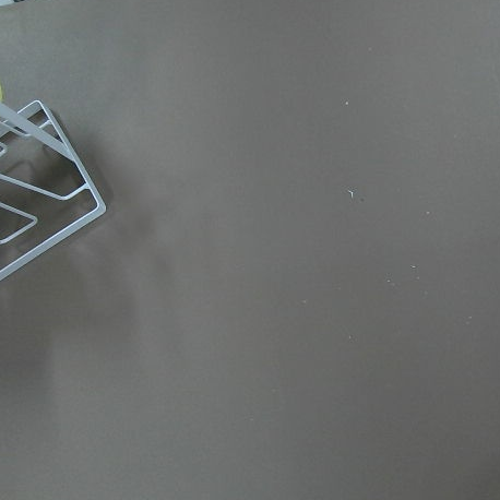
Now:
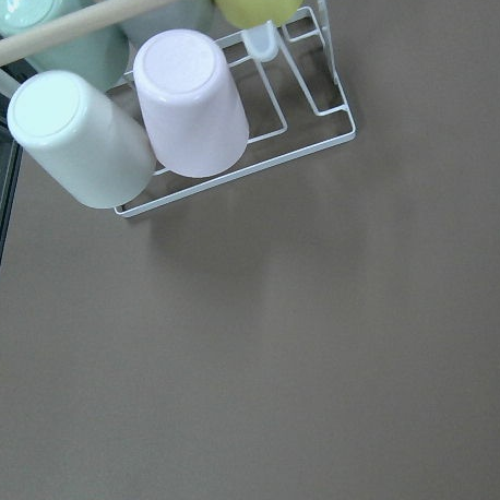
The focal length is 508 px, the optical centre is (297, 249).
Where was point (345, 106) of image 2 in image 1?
[88, 184]
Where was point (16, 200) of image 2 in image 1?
out of view
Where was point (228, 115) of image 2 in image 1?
out of view
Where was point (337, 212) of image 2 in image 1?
[104, 283]
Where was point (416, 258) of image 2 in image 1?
[183, 307]
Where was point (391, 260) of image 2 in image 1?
[161, 316]
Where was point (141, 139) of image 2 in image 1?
out of view
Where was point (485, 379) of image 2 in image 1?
[266, 403]
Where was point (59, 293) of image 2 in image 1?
out of view
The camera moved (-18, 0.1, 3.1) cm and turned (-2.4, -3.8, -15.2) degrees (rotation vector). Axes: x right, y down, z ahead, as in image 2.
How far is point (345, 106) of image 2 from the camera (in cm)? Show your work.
Match in image 1: (88, 184)
Lens distortion: small
Without the rotation = (88, 184) rotated by (2.4, 3.8, 15.2) degrees = (151, 117)
Disparity in x = 151 − 345 = -194 px
Pixels from centre = 151 − 297 = -146 px
Depth = (focal length × move right − pixels from centre × move ahead) / disparity = (508 × (-18) − (-146) × 3.1) / (-194) = (-9144 − (-452.6)) / (-194) = -8691.4 / (-194) = 44.8 cm
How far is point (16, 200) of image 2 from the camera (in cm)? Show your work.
Match in image 1: out of view, so can't triangulate
Estimated depth ≈ 47.7 cm
